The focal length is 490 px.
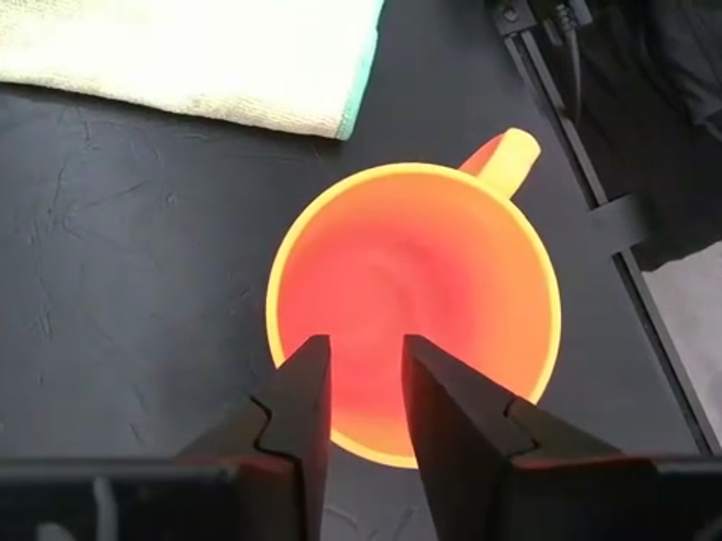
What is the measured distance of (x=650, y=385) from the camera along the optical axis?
26.8cm

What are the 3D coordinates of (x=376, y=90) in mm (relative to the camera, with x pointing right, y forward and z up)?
(8, 253, 93)

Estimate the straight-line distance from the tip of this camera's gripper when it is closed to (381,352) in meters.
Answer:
0.12

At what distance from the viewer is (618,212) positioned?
0.906 feet

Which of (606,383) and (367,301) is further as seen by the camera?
(606,383)

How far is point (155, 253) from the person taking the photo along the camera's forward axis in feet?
0.71

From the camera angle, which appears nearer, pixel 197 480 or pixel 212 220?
pixel 197 480

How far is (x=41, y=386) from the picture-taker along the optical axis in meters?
0.20

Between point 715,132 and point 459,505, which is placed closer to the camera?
point 459,505

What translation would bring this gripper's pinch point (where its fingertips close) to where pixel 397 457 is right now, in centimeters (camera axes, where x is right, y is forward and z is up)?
(0.8, 2.0, -3.0)

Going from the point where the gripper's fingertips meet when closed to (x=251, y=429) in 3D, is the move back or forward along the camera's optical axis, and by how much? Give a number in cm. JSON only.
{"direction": "back", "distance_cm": 4.7}

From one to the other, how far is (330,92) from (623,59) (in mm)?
493

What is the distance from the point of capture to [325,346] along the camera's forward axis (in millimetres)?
99

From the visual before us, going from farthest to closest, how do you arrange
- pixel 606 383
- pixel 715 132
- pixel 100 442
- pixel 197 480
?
pixel 715 132, pixel 606 383, pixel 100 442, pixel 197 480

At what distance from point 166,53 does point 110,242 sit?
0.09 metres

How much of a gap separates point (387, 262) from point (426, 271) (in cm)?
1.9

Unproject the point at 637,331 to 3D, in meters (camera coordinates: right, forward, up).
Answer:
(0.147, 0.270, -0.033)

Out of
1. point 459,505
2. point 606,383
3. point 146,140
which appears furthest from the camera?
point 606,383

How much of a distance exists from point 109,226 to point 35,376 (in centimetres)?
7.2

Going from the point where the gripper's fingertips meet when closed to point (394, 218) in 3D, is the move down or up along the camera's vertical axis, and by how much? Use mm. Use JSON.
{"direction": "up", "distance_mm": 41}

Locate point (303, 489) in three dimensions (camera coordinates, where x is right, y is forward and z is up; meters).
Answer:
(-0.007, 0.061, -0.028)

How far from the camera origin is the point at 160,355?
21.0 centimetres

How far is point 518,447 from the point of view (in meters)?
0.06

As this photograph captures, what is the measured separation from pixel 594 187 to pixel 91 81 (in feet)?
0.85

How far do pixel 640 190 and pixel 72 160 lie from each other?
29.6 cm

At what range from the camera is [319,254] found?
0.22m

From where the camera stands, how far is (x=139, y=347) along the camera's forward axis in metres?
0.21
